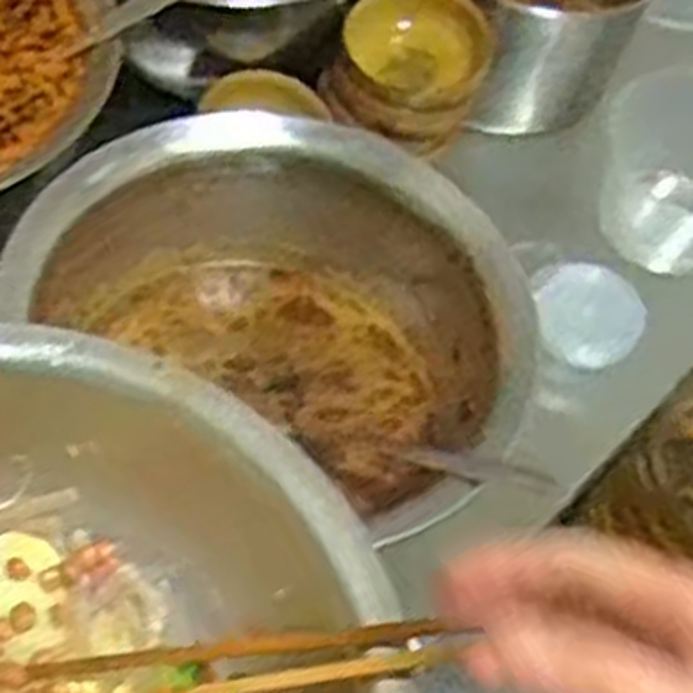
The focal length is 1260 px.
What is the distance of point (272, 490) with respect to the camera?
537mm

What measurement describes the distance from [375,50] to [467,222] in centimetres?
23.4

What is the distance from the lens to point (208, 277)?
32.46 inches

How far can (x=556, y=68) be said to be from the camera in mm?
1012

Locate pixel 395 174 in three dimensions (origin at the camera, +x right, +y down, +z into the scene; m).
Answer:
(0.026, -0.098, 0.768)

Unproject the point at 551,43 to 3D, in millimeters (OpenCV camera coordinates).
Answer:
(142, -213, 975)

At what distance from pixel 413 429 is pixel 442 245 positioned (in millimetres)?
111

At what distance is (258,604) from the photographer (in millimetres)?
557

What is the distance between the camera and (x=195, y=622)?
0.571m

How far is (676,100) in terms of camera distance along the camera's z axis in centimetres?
101.3

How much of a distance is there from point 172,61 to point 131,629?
0.487 m

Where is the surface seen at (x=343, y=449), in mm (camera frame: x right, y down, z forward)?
(-2, 62, 766)

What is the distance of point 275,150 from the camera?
30.17 inches

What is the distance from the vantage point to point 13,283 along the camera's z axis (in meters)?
0.660

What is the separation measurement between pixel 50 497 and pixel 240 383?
0.727 ft

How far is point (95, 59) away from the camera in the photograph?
32.12 inches
